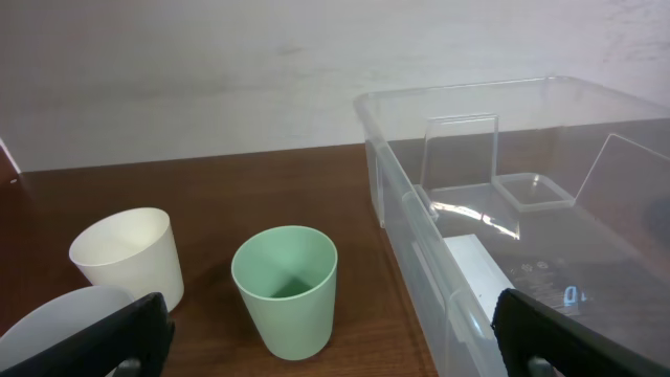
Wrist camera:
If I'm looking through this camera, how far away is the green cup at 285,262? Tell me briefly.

0.290 m from the camera.

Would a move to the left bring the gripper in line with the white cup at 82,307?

Yes

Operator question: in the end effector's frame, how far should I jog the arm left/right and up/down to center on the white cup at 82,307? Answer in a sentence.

Move the gripper 0.175 m left and 0.103 m down.

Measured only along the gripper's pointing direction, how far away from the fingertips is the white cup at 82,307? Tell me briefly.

The white cup at 82,307: 0.102 m.

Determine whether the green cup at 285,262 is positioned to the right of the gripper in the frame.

No

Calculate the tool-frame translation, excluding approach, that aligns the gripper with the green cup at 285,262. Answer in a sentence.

You'd move 0.043 m left and 0.111 m down.

